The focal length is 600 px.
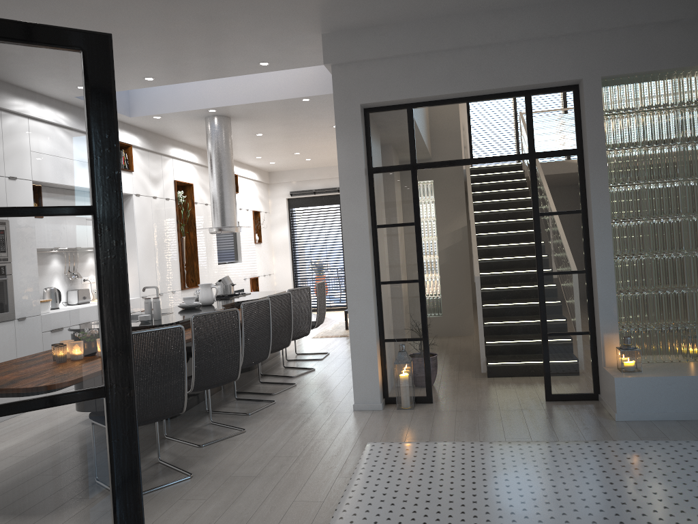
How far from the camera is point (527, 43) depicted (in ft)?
16.6

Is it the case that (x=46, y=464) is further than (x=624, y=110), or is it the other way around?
(x=624, y=110)

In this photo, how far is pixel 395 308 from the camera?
5490mm

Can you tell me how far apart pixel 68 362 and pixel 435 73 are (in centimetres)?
429

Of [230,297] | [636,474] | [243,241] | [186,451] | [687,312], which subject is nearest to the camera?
[636,474]

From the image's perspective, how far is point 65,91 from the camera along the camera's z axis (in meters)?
1.64

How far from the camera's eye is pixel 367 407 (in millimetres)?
5338

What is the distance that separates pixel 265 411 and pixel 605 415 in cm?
289

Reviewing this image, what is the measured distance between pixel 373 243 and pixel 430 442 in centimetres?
189

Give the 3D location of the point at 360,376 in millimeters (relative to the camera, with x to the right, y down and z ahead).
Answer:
(100, 1153, 5360)

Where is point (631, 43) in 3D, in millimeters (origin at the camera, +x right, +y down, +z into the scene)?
(2292, -1644, 4902)

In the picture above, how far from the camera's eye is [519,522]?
3.01 m

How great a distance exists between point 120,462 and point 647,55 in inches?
194

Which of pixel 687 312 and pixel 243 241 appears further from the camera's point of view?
pixel 243 241

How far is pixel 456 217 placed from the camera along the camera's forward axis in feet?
30.0

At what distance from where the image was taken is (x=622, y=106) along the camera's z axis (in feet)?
16.4

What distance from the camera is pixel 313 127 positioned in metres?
9.37

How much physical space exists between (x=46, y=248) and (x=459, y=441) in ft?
11.2

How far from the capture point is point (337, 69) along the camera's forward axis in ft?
17.6

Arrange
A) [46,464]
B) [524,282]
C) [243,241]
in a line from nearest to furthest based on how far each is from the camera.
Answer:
[46,464], [524,282], [243,241]

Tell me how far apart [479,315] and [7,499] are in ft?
17.4

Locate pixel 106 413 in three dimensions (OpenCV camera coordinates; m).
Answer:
(-0.66, 0.46, 1.65)

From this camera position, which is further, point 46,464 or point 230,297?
point 230,297
